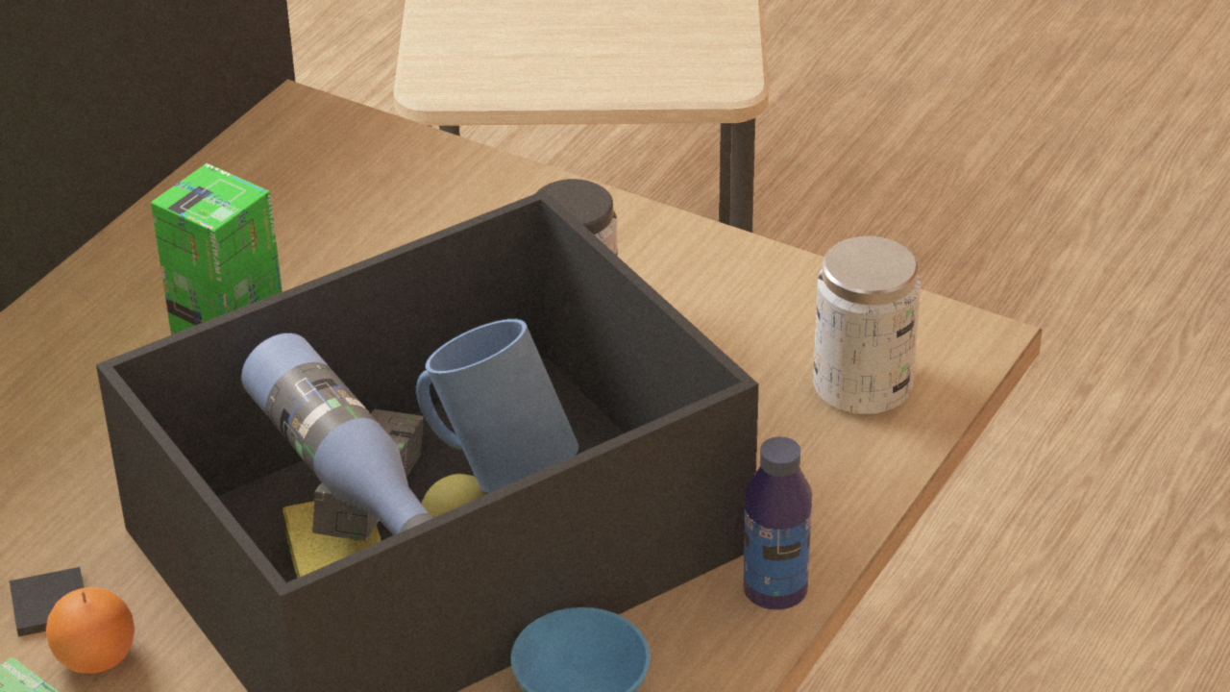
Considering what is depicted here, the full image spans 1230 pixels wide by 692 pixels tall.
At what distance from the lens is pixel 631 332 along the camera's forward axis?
2058 millimetres

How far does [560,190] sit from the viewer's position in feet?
7.183

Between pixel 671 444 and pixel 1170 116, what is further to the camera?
pixel 1170 116

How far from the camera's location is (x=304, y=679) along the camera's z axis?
5.962 feet

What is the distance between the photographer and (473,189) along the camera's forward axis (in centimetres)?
241.7

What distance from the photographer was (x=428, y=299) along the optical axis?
2102 mm

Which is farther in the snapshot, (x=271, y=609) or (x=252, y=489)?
(x=252, y=489)

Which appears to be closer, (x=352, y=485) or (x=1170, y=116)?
(x=352, y=485)

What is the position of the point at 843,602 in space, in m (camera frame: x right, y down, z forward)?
(0.175, 0.197, 1.990)

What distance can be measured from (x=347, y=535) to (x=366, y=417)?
94 millimetres

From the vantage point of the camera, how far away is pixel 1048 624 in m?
2.980

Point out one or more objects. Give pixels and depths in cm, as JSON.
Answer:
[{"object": "bottle", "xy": [332, 431], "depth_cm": 190.6}, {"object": "jar", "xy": [866, 325], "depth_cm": 209.2}]

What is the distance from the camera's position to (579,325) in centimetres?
213.7

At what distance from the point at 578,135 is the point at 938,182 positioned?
0.526 meters

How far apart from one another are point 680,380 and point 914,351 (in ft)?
0.775

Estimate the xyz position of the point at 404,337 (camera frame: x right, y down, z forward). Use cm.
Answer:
(-17.2, -0.7, 211.0)

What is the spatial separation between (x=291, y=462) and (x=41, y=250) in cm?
36.1

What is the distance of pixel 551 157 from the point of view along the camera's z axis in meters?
3.722
